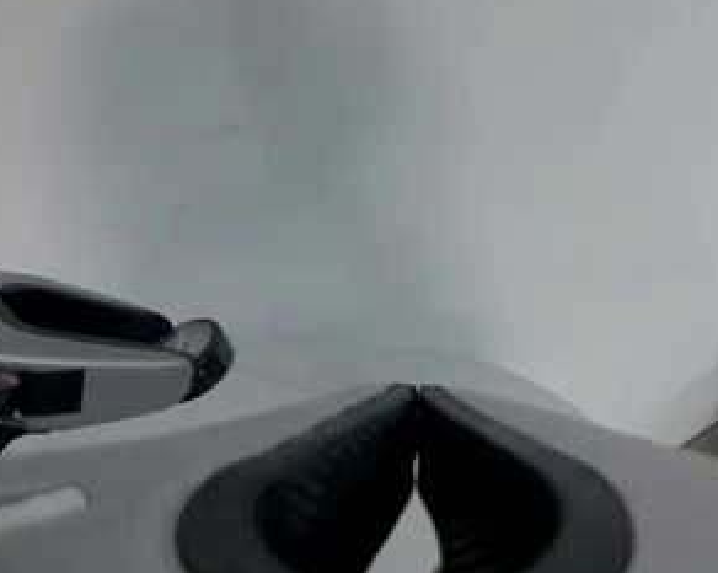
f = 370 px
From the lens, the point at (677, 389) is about 75 centimetres away.
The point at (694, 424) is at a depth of 83 centimetres.
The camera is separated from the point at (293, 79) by 43 centimetres.
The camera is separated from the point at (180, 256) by 51 centimetres.
